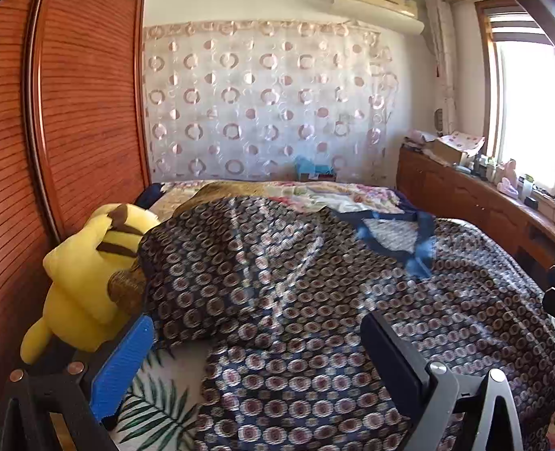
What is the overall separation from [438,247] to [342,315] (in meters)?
0.243

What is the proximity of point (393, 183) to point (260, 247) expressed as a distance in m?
2.284

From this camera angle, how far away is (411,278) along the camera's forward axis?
30.2cm

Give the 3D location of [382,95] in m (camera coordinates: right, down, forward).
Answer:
(0.946, -1.160, 1.853)

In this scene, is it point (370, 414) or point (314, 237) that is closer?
point (370, 414)

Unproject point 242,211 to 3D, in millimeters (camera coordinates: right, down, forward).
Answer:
(-47, -20, 339)

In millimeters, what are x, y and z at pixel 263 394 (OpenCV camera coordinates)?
(-9, 131, 163)

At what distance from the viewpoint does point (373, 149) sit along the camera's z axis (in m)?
2.060

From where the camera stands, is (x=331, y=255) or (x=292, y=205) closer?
(x=331, y=255)

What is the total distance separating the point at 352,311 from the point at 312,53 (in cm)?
208.8

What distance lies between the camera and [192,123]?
1844 millimetres

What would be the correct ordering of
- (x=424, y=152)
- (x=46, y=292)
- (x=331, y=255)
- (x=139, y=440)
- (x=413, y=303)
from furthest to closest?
(x=424, y=152) > (x=46, y=292) > (x=331, y=255) > (x=413, y=303) > (x=139, y=440)

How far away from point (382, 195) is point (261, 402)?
1.447m

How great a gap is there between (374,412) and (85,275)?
1.472 ft

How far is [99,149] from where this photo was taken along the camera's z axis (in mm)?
694

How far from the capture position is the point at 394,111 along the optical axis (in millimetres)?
1923

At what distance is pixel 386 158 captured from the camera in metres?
2.106

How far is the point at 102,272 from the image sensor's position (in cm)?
35.3

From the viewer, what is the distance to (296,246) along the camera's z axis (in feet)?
1.129

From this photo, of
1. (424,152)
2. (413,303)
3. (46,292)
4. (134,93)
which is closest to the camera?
(413,303)

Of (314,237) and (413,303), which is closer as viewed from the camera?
(413,303)

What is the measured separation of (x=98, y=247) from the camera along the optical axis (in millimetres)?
417

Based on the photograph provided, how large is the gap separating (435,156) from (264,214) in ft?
6.364
